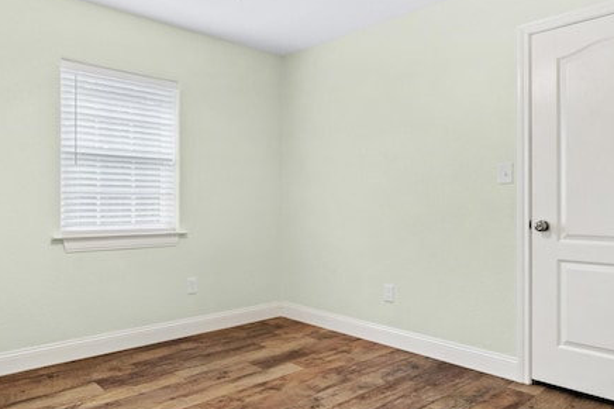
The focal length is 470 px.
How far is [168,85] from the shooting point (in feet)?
12.2

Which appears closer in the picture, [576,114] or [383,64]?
[576,114]

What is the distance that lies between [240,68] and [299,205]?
1.38m

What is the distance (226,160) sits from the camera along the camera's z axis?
4.17 meters

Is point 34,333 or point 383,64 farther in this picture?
point 383,64

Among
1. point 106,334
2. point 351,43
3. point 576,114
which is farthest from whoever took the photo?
point 351,43

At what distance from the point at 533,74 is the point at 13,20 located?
3.30m

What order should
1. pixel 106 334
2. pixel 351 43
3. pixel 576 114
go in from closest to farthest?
pixel 576 114 → pixel 106 334 → pixel 351 43

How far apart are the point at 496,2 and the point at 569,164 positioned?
3.80 feet

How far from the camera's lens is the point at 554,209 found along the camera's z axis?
2.93 meters

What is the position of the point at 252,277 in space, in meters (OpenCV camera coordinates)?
(-0.52, 0.68, 4.38)

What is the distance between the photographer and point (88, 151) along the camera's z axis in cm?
325

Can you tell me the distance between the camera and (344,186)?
4.10 meters

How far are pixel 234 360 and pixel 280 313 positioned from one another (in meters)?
1.31

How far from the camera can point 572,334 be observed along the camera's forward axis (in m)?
2.88

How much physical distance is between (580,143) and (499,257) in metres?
0.83

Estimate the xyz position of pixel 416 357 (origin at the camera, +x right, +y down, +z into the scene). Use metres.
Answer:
(0.77, 1.10, 3.48)

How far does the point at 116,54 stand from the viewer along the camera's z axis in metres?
3.41

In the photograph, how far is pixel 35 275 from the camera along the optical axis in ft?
9.86

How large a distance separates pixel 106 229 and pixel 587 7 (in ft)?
11.0

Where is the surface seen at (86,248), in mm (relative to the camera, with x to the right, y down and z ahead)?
(-1576, 316, 3237)

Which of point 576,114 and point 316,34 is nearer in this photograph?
point 576,114

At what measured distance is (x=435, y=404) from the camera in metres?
2.69
